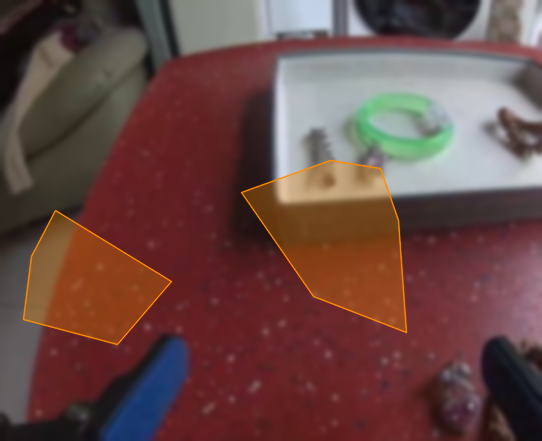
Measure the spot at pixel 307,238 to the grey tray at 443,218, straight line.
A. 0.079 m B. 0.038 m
A.
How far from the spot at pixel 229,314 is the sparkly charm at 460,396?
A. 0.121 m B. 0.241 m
A.
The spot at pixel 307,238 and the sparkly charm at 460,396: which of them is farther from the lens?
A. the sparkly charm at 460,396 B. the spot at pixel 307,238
B.
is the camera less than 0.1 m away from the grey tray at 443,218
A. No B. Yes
A.
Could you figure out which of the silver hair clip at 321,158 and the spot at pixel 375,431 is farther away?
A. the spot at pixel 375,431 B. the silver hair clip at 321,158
B.
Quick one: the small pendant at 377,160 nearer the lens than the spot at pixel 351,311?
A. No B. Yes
A.
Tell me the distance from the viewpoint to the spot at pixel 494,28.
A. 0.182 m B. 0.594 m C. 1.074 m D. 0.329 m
C.
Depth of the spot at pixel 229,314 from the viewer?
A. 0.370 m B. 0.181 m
B.
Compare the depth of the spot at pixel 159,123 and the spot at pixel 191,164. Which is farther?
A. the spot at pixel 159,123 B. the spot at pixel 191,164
A.
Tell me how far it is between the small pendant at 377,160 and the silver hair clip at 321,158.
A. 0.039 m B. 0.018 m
A.
